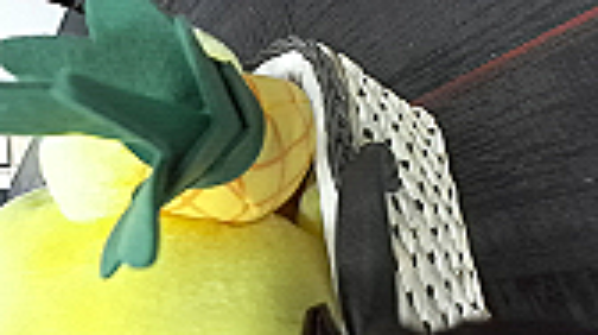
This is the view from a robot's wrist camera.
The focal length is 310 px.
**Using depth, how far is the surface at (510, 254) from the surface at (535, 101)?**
181 mm.

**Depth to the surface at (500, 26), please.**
373 mm.

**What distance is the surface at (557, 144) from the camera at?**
339 mm.

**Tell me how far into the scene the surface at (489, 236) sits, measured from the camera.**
383 mm.

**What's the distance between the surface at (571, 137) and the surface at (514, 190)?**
78 mm.

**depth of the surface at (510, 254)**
369 mm.

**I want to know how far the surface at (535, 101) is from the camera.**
350 mm.

